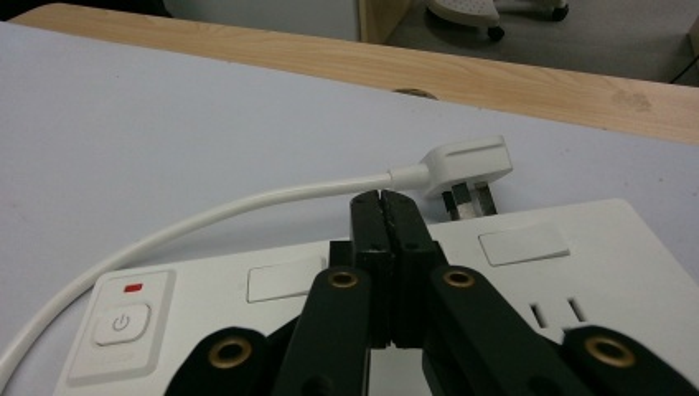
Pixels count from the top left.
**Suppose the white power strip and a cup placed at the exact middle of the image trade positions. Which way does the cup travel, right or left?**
right

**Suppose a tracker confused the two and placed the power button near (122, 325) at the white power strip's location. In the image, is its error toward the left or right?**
right

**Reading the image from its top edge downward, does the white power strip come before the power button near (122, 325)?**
yes

